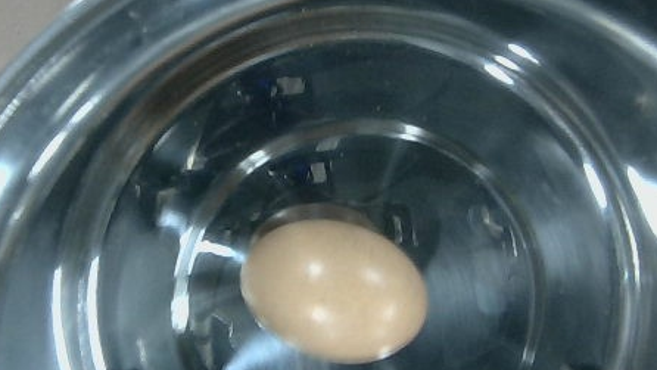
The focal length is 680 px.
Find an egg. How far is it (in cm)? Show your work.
Position in the image: (329, 285)
Edges: (251, 248), (417, 331)
Apparent size = √((417 − 251)² + (331 − 248)²) = 186 px
Physical size ≈ 6.1 cm
Depth = focal length × physical size ÷ apparent size = 680 × 6.1 ÷ 186 = 22.3 cm
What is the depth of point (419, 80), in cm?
23.1
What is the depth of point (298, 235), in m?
0.22
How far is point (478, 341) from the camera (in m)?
0.26
